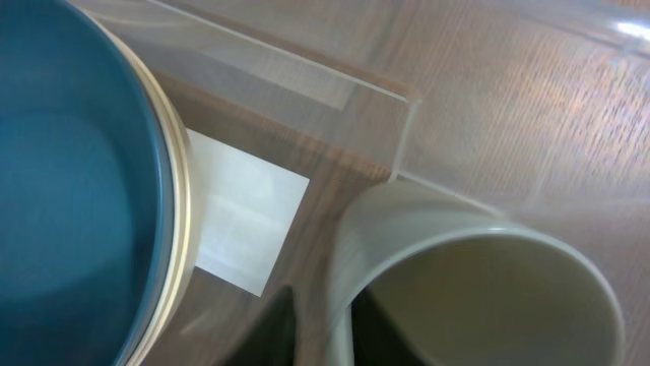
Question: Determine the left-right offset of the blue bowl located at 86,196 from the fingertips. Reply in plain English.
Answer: The arm's lateral step to align the jaws with the blue bowl located at 86,196 is 12.3 cm left.

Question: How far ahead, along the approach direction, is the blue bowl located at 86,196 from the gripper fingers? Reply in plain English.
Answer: The fingertips would draw level with the blue bowl located at 86,196 after a forward move of 7.7 cm.

